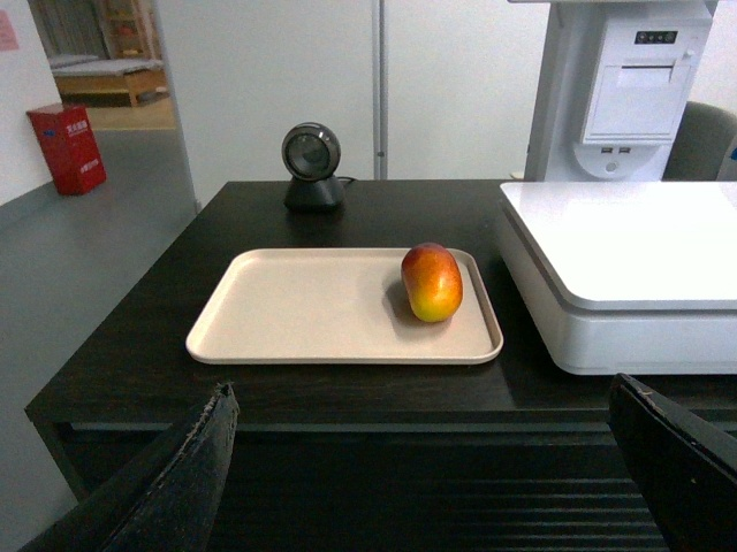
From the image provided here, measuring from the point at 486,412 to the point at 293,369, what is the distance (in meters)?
0.174

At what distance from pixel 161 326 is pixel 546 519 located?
426 millimetres

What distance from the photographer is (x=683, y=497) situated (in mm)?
74

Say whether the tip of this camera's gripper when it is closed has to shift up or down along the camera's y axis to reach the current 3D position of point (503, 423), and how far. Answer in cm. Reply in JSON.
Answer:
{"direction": "down", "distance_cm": 9.5}

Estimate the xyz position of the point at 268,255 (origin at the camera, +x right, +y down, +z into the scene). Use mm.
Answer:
(-143, -39, 601)

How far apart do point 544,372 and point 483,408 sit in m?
0.075

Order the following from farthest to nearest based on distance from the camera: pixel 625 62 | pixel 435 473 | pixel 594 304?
pixel 625 62 → pixel 435 473 → pixel 594 304

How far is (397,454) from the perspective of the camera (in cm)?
39.6

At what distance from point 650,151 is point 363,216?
1.354 feet

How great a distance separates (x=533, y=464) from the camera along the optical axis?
1.314 feet

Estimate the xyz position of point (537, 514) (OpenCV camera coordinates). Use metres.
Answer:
(0.146, 0.214, 0.430)

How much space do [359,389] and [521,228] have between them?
0.238m

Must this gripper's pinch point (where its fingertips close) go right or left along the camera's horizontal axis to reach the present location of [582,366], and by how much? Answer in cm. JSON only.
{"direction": "right", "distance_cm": 15.7}

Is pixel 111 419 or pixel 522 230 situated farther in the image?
pixel 522 230

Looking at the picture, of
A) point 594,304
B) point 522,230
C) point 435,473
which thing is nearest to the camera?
point 594,304

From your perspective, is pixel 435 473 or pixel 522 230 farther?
pixel 522 230

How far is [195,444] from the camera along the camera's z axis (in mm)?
80

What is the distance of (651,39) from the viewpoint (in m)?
0.544

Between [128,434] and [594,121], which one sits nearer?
[128,434]

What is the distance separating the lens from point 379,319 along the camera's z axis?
0.485 meters

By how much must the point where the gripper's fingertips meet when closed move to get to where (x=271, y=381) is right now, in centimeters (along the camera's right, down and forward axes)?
(-10.5, 6.2, 31.1)

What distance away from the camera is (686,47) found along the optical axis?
0.549 meters

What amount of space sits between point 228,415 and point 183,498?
0.064 ft

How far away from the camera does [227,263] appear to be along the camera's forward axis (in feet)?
1.974

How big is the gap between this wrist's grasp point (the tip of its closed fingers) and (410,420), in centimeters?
29.6

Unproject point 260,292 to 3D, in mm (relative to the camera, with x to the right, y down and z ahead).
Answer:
(-136, 8, 533)

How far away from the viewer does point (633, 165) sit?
64.5 centimetres
